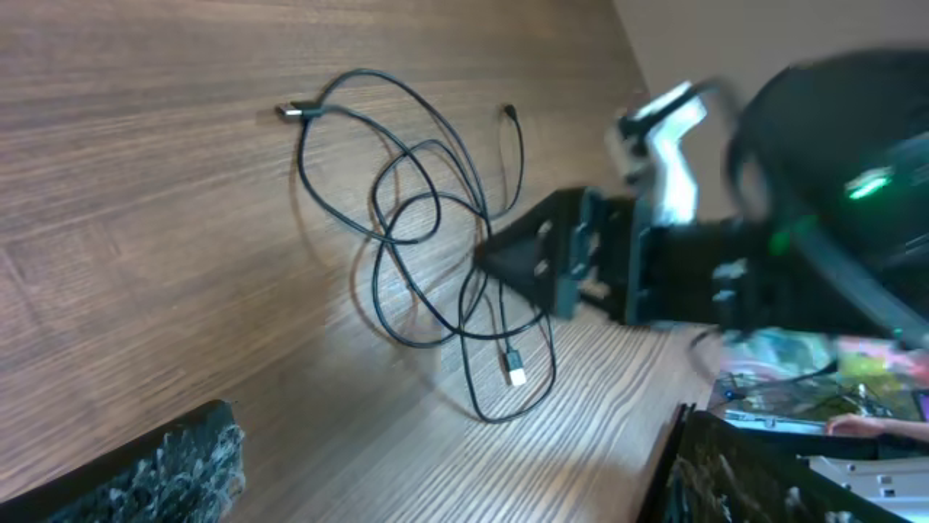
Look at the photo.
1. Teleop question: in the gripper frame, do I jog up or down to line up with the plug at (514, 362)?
Down.
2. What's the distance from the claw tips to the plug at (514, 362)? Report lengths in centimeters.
Approximately 33.4 centimeters.
